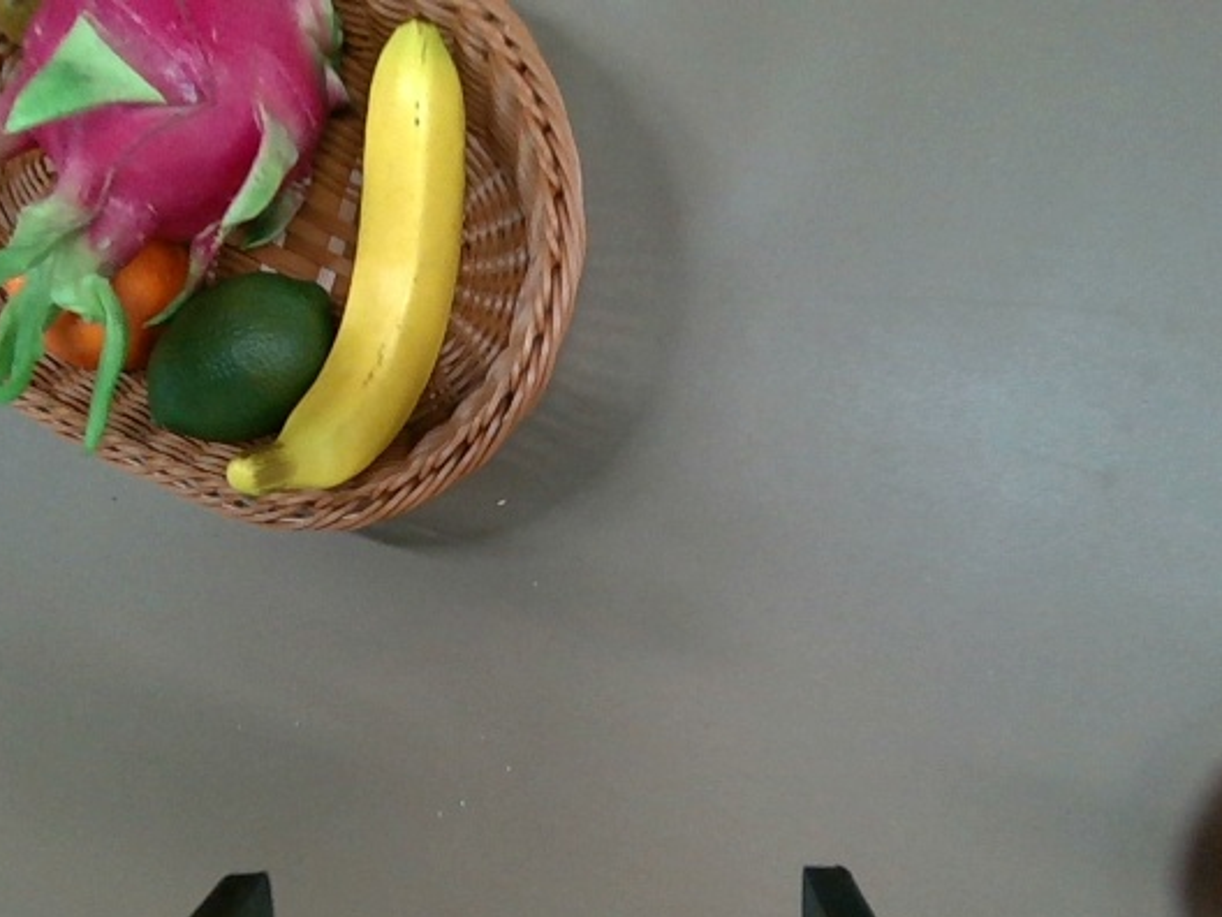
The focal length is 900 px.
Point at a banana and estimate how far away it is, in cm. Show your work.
Position in the image: (364, 394)
Edges: (304, 490), (457, 75)
Span in the image = sqrt((457 - 304)**2 + (490 - 75)**2) = 442 px
Physical span ~ 17.5 cm
Distance from the camera = focal length * physical span / span in the image = 900 * 17.5 / 442 = 35.6 cm
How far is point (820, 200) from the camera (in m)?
0.387
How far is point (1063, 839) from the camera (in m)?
0.411
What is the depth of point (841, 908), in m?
0.130
